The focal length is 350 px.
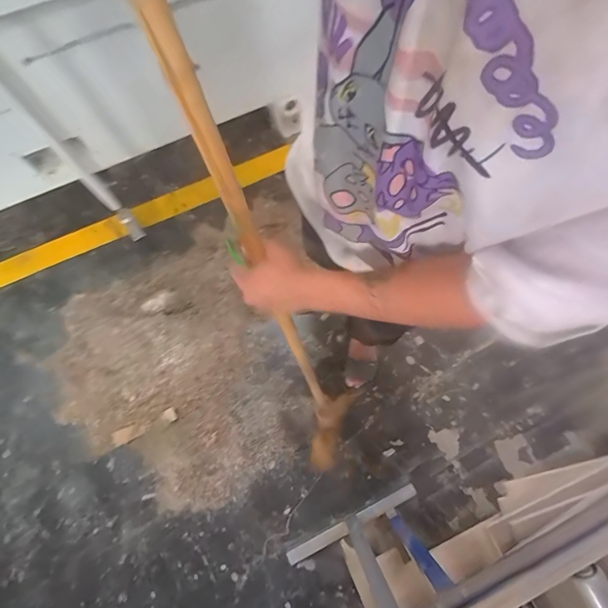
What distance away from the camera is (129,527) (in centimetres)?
121.7

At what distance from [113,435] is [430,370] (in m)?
1.215

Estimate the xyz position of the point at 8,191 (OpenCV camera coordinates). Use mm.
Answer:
(-1115, -426, 1324)

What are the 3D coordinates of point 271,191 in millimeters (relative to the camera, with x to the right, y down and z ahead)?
(-139, -491, 1528)

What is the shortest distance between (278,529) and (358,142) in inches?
51.39

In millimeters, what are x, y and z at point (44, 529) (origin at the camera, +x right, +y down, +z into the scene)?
(-891, 774, 1204)

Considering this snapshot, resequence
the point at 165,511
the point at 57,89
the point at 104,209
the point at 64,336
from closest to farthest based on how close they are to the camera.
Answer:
the point at 57,89 → the point at 165,511 → the point at 64,336 → the point at 104,209

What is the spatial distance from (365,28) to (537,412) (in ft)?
4.971

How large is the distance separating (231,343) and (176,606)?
88.3 centimetres

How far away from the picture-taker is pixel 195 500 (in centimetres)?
123.3

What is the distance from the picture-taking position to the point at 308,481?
125.9 cm

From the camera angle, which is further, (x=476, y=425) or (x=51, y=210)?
(x=51, y=210)

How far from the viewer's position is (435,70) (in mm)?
221

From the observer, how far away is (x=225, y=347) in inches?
53.10

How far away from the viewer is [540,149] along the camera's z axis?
20.2 cm

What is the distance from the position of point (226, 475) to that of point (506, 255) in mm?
1242

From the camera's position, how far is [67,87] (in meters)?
1.105

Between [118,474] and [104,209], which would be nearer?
[118,474]

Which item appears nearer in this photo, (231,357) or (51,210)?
(231,357)

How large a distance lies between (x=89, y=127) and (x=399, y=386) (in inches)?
58.79

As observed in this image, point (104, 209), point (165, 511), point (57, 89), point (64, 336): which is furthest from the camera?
point (104, 209)

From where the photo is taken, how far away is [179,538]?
1.208 m

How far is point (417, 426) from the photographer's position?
1333 millimetres
